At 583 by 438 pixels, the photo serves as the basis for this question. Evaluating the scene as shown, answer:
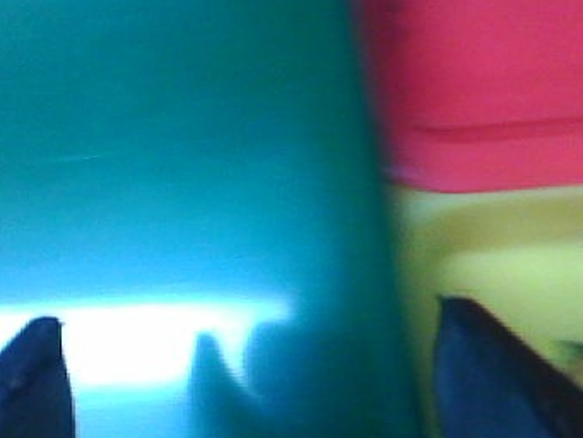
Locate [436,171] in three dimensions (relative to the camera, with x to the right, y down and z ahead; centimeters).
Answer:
(4.0, -1.3, 23.3)

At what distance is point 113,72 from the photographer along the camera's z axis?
0.654 feet

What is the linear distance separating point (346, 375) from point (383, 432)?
0.045 feet

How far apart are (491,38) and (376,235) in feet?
0.346

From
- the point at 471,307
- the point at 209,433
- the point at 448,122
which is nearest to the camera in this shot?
the point at 471,307

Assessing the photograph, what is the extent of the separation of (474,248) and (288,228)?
8.6 centimetres

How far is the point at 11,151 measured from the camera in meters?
0.197

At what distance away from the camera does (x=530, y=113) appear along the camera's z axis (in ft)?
0.858

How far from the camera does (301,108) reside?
0.196 metres

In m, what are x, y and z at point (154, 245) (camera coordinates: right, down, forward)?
(-0.031, 0.006, 0.192)

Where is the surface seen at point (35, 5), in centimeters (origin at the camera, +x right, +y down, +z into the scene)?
(-6.4, -5.3, 20.3)

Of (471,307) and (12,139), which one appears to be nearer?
(471,307)

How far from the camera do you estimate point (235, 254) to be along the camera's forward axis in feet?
0.628

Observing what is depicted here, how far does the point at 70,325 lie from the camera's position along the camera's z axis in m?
0.190

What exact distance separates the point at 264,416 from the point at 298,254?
0.036 metres

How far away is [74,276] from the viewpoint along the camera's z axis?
0.192 m

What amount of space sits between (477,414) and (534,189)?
0.140m

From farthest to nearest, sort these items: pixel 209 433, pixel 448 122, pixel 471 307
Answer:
pixel 448 122 → pixel 209 433 → pixel 471 307

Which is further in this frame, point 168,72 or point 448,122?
point 448,122

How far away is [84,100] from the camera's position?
0.198 m

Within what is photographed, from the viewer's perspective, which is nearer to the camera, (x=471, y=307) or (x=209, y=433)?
(x=471, y=307)

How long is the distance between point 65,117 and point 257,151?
4.7 cm

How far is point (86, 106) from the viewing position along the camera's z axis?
0.198m
